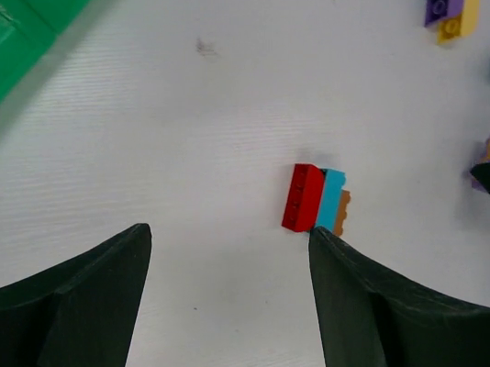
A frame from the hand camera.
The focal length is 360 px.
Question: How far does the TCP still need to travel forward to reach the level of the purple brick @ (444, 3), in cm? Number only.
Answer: 29.5

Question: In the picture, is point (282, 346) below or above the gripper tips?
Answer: Below.

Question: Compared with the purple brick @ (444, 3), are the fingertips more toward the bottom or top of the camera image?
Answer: Bottom.

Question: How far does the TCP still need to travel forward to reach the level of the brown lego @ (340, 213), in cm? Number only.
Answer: 11.6

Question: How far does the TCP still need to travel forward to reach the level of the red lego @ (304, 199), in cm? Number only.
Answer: 11.8

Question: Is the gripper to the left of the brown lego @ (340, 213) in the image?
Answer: Yes.

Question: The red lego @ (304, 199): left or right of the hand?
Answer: right

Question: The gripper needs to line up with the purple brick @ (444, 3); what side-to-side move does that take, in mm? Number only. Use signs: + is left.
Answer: -211

